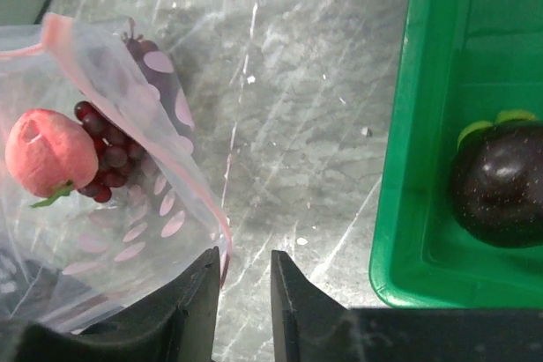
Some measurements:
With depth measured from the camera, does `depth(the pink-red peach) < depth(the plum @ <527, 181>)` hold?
no
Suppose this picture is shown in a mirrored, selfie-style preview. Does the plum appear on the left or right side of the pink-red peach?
left
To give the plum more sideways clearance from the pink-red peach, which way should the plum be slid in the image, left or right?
right
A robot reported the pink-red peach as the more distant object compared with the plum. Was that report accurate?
yes
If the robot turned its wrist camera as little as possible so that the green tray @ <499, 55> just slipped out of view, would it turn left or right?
left
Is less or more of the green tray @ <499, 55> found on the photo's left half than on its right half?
less
